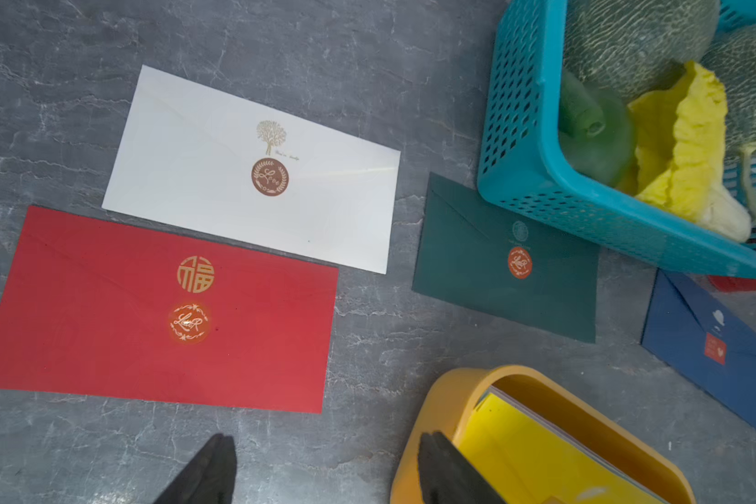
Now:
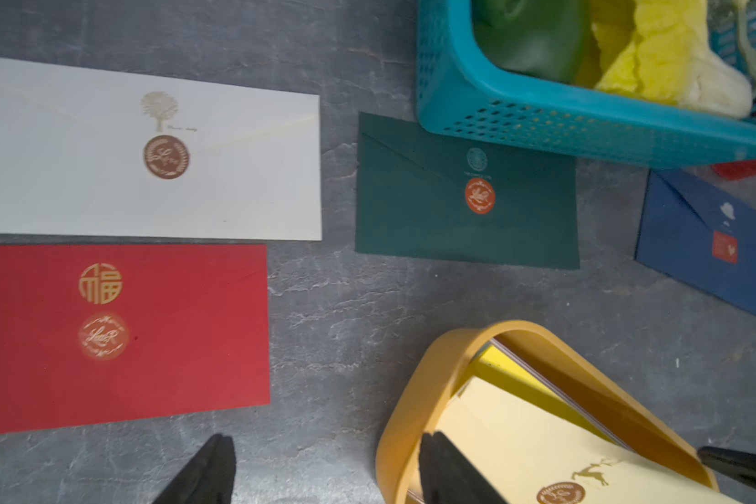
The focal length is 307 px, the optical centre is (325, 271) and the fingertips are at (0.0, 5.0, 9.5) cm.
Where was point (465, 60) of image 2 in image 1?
[549, 157]
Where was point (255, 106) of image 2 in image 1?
[347, 149]
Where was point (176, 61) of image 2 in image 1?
[290, 99]
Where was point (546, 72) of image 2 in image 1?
[598, 176]
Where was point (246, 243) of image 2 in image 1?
[322, 264]
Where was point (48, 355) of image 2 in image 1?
[138, 330]
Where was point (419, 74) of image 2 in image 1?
[484, 152]
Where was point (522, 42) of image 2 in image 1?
[584, 149]
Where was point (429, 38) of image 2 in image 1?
[502, 126]
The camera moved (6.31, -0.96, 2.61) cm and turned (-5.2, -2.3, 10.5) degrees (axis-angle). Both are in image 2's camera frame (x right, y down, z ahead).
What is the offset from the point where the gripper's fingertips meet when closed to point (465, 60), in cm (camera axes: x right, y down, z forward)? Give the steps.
Match in image 1: (549, 157)
Lens distortion: small
With the camera's turn undone = (549, 157) rotated by (5.2, 2.3, -10.5) degrees = (550, 76)
Disparity in x = 550 - 465 = 85 px
Pixels from centre = 550 - 325 = 225 px
Depth = (focal length * move right - pixels from centre * move ahead) / disparity = (307 * 6.31 - 225 * 2.61) / 85 = (1937.17 - 587.25) / 85 = 1349.92 / 85 = 15.9 cm
Right of the camera: about 7.3 cm
Down from the camera: about -10.3 cm
Offset = (right, down, depth) - fingertips = (7.3, -10.3, 15.9) - (0.0, 5.0, 9.5) = (7.3, -15.3, 6.4) cm
Between the fingers? no
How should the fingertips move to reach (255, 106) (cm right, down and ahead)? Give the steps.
Match in image 1: (347, 149)
Lens distortion: small
With the camera's turn undone = (347, 149) rotated by (5.2, 2.3, -10.5) degrees = (334, 112)
Disparity in x = 334 - 255 = 79 px
Pixels from centre = 334 - 325 = 9 px
Depth = (focal length * move right - pixels from centre * move ahead) / disparity = (307 * 6.31 - 9 * 2.61) / 79 = (1937.17 - 23.49) / 79 = 1913.68 / 79 = 24.2 cm
Right of the camera: about -5.6 cm
Down from the camera: about -12.2 cm
Offset = (right, down, depth) - fingertips = (-5.6, -12.2, 24.2) - (0.0, 5.0, 9.5) = (-5.6, -17.2, 14.7) cm
Between the fingers? no
